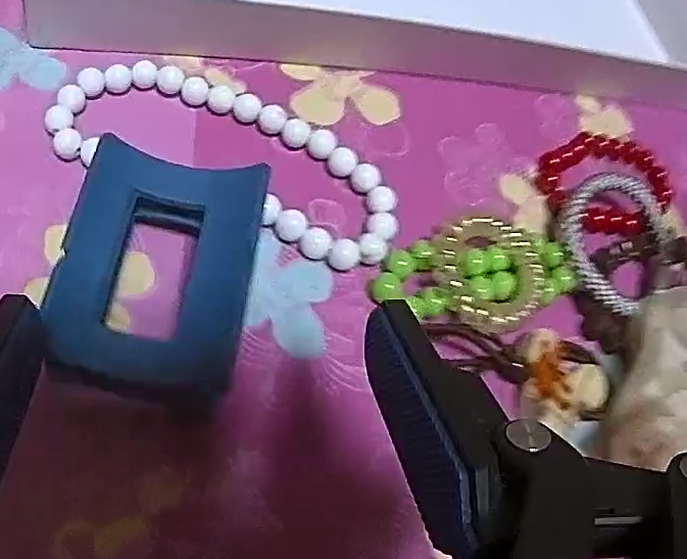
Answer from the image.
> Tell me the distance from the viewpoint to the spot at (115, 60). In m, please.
The camera is 0.20 metres from the spot at (115, 60).
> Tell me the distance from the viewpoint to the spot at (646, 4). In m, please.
The camera is 0.32 metres from the spot at (646, 4).
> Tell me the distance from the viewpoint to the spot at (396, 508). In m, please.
The camera is 0.17 metres from the spot at (396, 508).
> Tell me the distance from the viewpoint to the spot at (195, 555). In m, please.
The camera is 0.15 metres from the spot at (195, 555).
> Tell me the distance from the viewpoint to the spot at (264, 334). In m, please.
The camera is 0.18 metres from the spot at (264, 334).
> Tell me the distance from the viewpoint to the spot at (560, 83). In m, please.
The camera is 0.26 metres from the spot at (560, 83).
